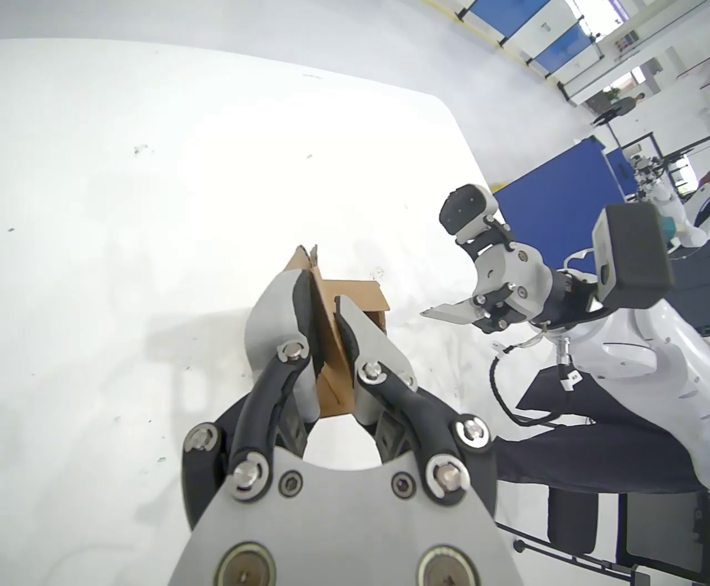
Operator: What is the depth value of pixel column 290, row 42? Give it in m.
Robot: 1.354 metres
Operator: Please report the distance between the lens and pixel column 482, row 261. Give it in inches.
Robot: 10.7 inches
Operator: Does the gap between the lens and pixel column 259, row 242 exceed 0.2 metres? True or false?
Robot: true
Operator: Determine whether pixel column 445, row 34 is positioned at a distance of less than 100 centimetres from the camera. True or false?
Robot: false
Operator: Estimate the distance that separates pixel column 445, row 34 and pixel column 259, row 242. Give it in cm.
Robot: 377.5 centimetres
